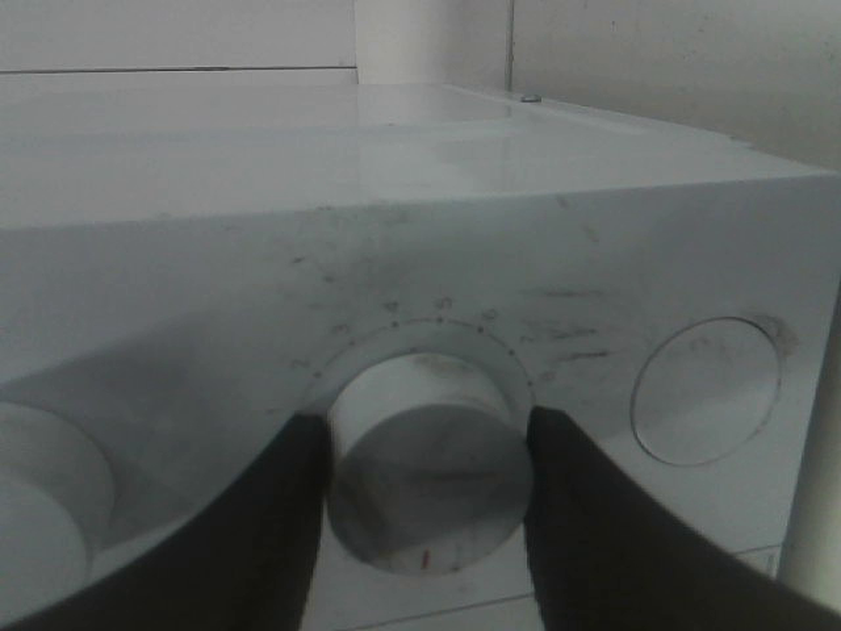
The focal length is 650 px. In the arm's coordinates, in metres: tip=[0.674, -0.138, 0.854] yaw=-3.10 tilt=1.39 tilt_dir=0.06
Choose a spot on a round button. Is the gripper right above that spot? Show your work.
Round button: at (707, 391)
Where the gripper would land: (421, 460)
Offset right in the picture: about -0.009 m, after correcting for the viewing angle (in raw pixels, the point is right of the landing spot)
Offset up in the picture: about 0.002 m
Picture right, in the arm's axes = (cos(yaw), sin(yaw)) = (cos(-3.10), sin(-3.10)) = (-0.999, -0.042)
Picture up, in the arm's axes = (-sin(yaw), cos(yaw)) = (0.042, -0.999)
Move = offset right * picture right + offset up * picture up = -0.009 * (-0.999, -0.042) + 0.002 * (0.042, -0.999) = (0.009, -0.002) m
Target = tip + move = (0.674, -0.138) + (0.009, -0.002) = (0.683, -0.140) m
Length of the move = sqrt(0.009^2 + (-0.002)^2) = 0.009 m
Lined up (within 0.02 m)? 0.009 < 0.02, so yes
